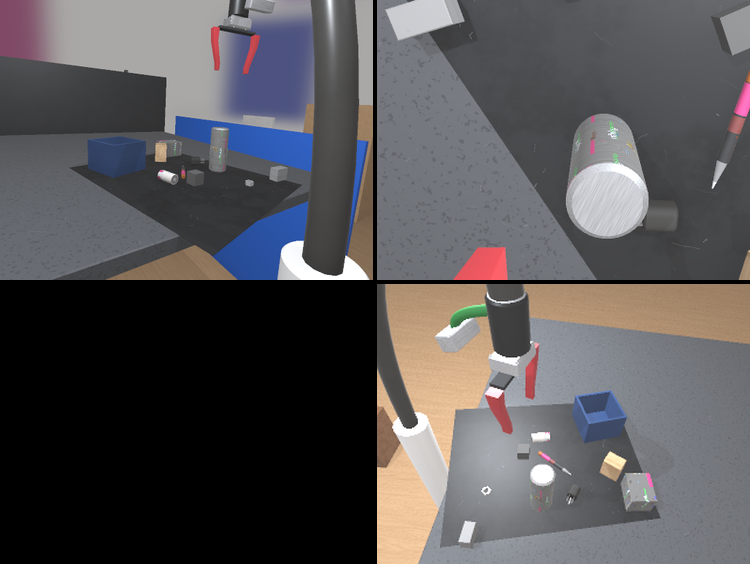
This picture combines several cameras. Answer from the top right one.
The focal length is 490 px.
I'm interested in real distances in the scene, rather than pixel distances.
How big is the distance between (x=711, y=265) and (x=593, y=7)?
268 mm

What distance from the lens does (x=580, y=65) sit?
1.356 feet

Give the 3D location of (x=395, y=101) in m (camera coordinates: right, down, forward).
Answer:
(-0.145, -0.034, 0.433)

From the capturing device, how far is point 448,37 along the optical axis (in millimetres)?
413

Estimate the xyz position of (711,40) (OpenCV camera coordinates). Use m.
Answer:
(0.124, -0.083, 0.400)

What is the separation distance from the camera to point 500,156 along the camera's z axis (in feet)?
1.45

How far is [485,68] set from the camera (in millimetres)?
419

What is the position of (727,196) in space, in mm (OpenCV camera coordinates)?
(153, 53, 440)

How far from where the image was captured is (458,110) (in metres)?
0.43

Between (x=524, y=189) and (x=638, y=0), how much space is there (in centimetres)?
19.5

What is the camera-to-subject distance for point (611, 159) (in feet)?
1.00

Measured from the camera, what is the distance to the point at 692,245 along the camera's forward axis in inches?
18.01

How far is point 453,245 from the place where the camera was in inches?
18.58

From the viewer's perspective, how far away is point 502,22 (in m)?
0.41
